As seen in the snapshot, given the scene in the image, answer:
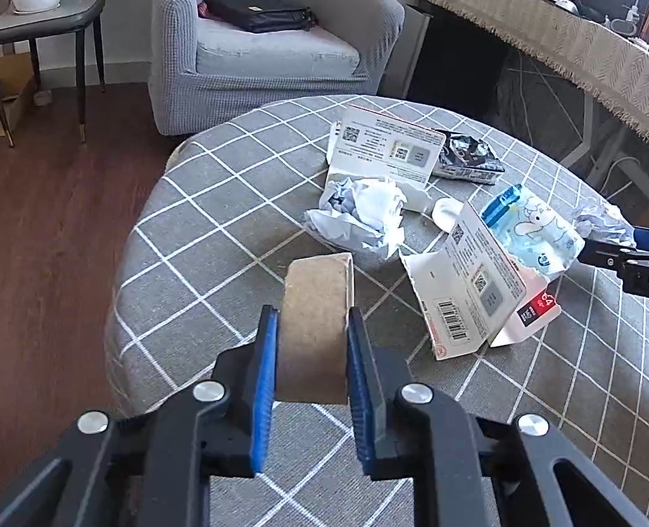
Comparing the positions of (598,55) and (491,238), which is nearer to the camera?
(491,238)

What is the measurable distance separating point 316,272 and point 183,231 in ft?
0.391

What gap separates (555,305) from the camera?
0.200m

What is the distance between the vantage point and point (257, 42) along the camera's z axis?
3.001 ft

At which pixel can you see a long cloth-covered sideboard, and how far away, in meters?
(598,54), 0.696 meters

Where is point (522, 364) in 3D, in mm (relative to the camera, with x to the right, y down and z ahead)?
(115, 61, 202)

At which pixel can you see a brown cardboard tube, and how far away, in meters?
[318, 300], 0.122 meters

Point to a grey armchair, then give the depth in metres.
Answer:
(263, 54), 0.902 metres

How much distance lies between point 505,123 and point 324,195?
5.632ft

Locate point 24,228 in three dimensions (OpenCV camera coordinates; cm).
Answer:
(-77.7, -6.7, 78.9)

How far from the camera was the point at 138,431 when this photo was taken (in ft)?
0.233

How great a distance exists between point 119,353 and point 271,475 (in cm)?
8.8

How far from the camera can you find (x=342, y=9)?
103.2 cm

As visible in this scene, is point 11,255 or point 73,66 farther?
point 73,66

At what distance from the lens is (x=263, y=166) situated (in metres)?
0.273

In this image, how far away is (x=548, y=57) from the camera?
85.2 cm

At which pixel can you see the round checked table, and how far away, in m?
(199, 243), 0.213 m

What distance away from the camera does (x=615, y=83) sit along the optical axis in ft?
2.215

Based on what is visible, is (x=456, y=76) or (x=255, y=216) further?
(x=456, y=76)

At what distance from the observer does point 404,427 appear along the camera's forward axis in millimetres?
79

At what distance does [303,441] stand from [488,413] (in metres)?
0.095
